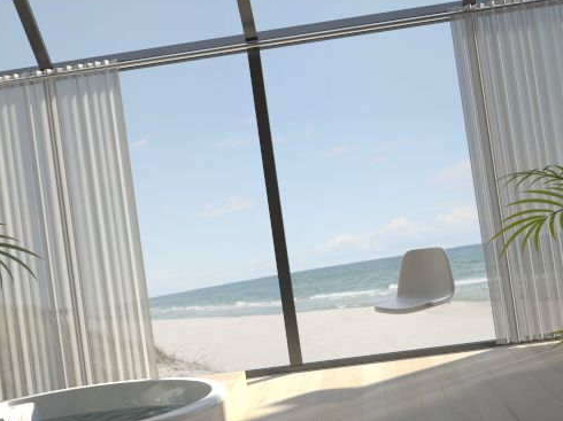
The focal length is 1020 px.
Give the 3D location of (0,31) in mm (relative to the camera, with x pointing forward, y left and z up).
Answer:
(15623, 4351, 2776)

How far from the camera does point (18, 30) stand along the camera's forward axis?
15764 mm

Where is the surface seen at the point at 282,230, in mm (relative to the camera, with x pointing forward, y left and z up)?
(6397, -3, -122)

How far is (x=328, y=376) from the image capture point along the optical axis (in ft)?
19.8

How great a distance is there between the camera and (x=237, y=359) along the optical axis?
16559 mm

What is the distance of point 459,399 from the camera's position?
15.9ft

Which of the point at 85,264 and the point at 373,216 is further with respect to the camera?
the point at 373,216

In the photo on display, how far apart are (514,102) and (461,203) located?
1032cm

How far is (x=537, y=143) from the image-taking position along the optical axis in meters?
6.19

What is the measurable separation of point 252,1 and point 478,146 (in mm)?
11065

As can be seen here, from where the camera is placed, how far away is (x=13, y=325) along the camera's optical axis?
645 cm

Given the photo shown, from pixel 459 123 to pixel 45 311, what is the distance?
36.3ft

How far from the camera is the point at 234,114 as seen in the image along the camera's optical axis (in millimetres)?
16641

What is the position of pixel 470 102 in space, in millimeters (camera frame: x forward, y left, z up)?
(6172, -1147, 657)

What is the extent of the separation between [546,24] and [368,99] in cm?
1046

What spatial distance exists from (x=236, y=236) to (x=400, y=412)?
11.9 meters

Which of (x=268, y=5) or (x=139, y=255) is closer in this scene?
(x=139, y=255)

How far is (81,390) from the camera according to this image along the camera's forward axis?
5842mm

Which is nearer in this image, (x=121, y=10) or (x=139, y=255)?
(x=139, y=255)

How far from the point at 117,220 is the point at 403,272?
5.91 feet

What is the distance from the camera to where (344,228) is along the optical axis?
654 inches
